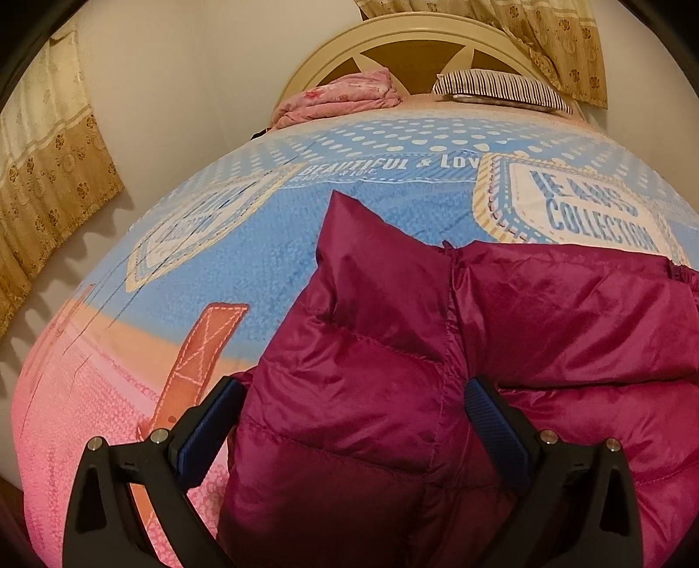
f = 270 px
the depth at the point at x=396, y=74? 107.5cm
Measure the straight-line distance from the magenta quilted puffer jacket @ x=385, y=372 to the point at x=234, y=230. 28.4cm
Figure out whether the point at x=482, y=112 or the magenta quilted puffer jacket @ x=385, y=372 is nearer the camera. the magenta quilted puffer jacket @ x=385, y=372
